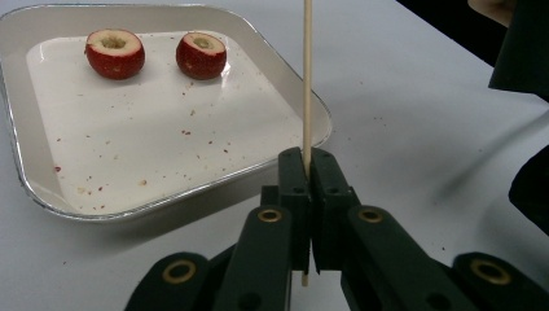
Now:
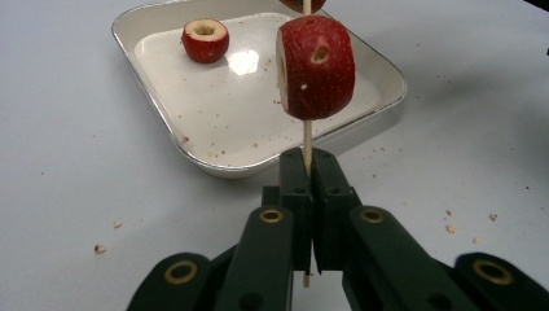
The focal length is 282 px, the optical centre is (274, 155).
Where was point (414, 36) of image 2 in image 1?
[359, 73]
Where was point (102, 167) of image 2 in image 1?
out of view
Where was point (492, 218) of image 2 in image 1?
hidden
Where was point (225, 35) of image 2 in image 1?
[138, 51]
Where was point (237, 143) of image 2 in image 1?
[122, 178]
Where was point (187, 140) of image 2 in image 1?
[57, 171]
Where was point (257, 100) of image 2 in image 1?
[162, 128]
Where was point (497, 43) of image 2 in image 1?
[439, 89]
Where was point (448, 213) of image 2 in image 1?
hidden
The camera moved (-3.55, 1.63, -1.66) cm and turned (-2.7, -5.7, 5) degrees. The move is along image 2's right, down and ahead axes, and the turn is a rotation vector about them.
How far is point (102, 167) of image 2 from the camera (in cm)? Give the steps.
Match in image 1: out of view, so can't triangulate
Estimated depth ≈ 13.4 cm
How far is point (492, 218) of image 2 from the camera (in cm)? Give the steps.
Match in image 1: hidden, so can't triangulate
Estimated depth ≈ 14.7 cm
